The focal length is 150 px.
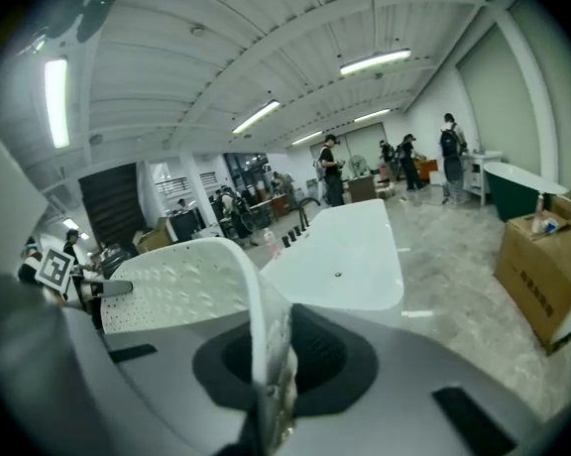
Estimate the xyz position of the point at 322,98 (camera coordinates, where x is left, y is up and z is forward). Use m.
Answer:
(-0.887, 3.242, 2.976)

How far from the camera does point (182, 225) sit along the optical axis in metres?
2.995

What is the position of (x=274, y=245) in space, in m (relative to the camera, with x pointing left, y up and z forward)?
(0.074, -0.113, 0.962)

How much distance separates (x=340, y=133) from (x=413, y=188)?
3631mm

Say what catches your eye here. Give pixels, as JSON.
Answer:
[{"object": "mat", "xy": [176, 284]}, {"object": "bathtub", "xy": [345, 258]}]

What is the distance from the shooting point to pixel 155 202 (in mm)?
2582

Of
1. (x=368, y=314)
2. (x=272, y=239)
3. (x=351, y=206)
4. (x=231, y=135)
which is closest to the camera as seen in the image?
(x=368, y=314)

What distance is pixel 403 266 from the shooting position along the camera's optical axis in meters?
1.167

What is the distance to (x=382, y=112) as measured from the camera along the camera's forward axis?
11.900 ft

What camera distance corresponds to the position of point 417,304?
75.6 cm

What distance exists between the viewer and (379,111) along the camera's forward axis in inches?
142.41

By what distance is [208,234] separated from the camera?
2815mm

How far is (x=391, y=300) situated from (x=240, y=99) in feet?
11.499

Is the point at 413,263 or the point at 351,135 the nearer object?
the point at 413,263

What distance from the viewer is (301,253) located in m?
1.036

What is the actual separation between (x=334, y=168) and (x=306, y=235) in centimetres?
177.1

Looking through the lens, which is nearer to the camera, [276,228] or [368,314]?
[368,314]

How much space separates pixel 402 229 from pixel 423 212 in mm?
733
